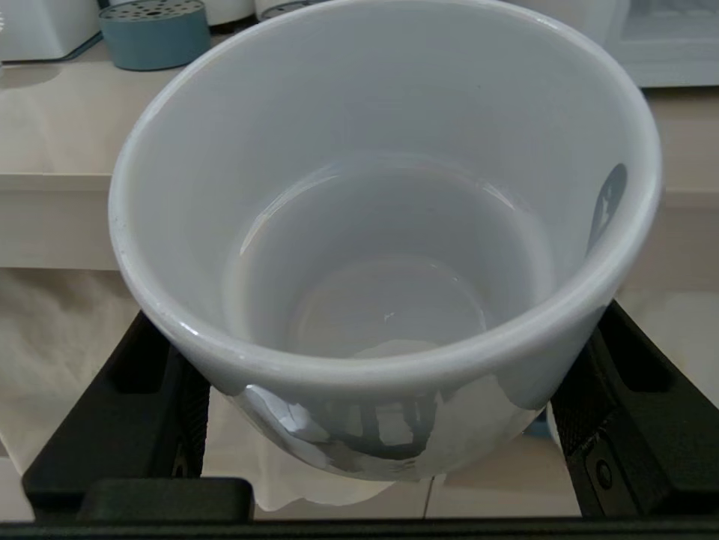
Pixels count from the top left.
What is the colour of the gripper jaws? Black
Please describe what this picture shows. A glossy, empty white cup or bowl is held between the black jaws of a gripper, with a pale counter and several items behind it.
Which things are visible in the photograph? White cup or bowl, black gripper jaws, pale counter, blue container, pale cloth
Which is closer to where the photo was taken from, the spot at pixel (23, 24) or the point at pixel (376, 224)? The point at pixel (376, 224)
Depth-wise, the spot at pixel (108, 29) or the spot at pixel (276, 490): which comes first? The spot at pixel (108, 29)
